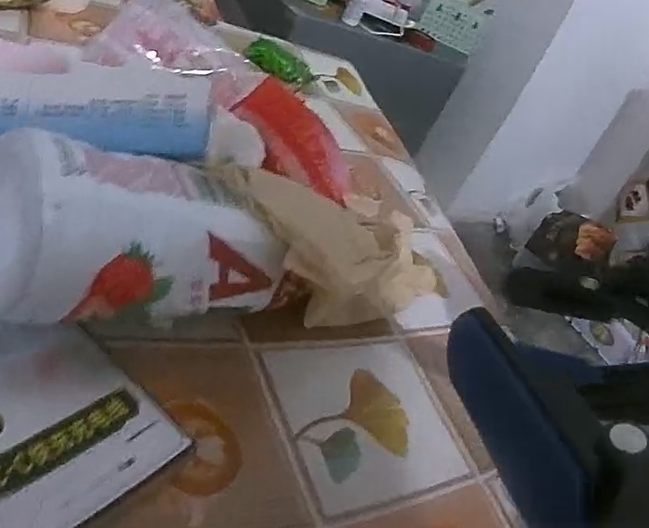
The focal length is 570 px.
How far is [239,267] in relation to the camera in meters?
0.210

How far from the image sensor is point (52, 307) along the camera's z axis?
15.5 cm

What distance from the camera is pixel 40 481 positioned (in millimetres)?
144

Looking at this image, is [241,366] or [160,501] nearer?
[160,501]

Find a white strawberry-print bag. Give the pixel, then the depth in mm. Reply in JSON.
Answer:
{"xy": [108, 242], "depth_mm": 159}

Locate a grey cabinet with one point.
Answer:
(359, 56)

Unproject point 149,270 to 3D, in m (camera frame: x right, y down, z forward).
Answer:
(-0.055, 0.003, 0.175)

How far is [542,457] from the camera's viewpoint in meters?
0.081

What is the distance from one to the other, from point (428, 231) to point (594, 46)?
1.304 metres

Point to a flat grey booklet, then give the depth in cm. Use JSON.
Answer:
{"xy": [27, 425], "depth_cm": 15.3}

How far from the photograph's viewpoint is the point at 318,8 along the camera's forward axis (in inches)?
44.47

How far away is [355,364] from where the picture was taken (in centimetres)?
29.1

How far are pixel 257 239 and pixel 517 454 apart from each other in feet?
0.482

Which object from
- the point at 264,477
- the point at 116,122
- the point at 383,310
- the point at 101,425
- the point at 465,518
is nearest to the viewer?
the point at 101,425

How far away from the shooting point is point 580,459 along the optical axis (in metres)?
0.074

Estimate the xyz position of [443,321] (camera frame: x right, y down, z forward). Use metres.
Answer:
(0.076, 0.038, 0.358)

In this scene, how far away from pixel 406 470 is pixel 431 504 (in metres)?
0.021

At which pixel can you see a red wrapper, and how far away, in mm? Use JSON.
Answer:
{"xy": [295, 134], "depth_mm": 320}

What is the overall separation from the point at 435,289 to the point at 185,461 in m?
0.223

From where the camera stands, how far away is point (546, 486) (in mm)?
79

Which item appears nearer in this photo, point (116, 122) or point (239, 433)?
point (116, 122)

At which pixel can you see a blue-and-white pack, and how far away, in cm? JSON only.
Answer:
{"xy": [62, 117], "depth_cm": 18.8}
